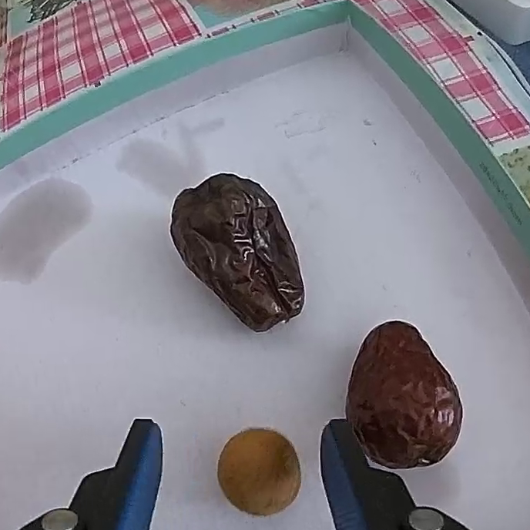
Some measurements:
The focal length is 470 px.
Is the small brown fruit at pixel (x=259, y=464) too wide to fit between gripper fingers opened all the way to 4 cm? no
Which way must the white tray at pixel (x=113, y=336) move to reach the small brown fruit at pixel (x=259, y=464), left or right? right
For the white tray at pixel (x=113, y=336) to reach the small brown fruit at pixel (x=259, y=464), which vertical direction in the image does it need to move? down
